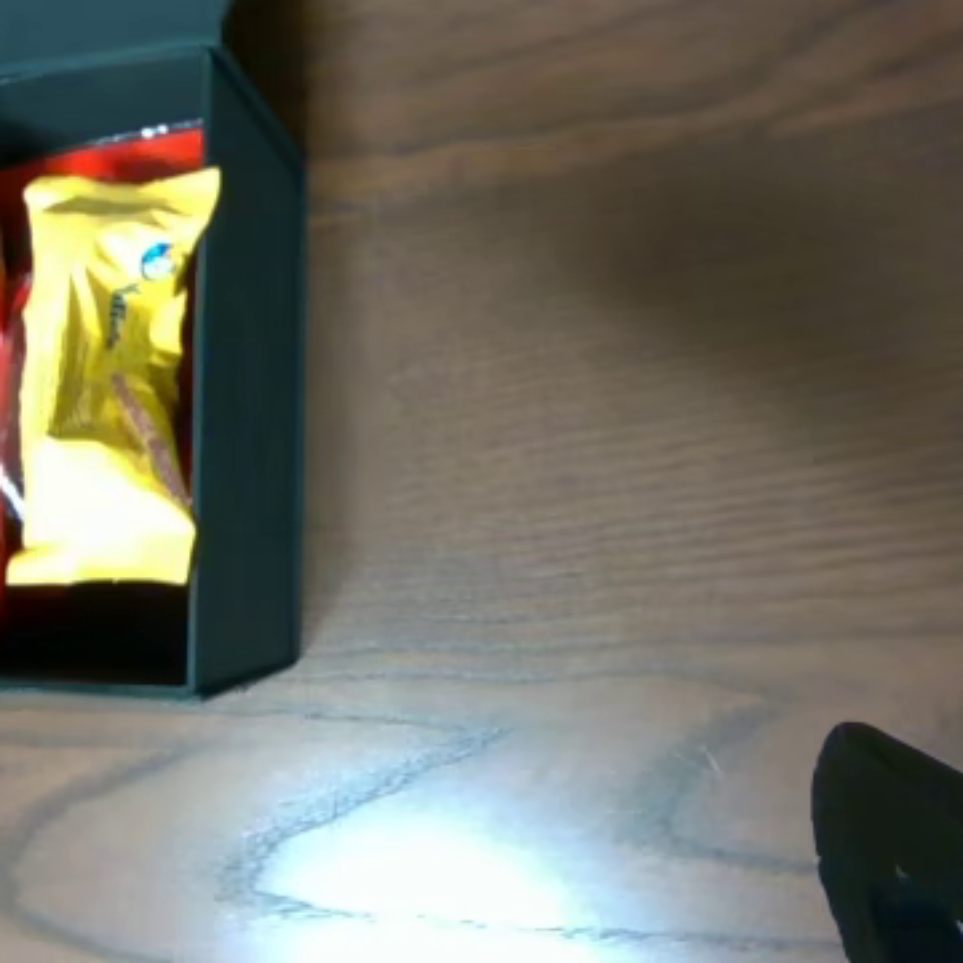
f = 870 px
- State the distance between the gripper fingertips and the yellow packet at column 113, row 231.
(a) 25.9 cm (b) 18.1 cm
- (b)
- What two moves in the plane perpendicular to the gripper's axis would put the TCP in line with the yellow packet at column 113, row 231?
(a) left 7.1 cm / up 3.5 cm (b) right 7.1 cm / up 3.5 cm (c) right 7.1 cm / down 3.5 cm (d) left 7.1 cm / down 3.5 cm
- (a)
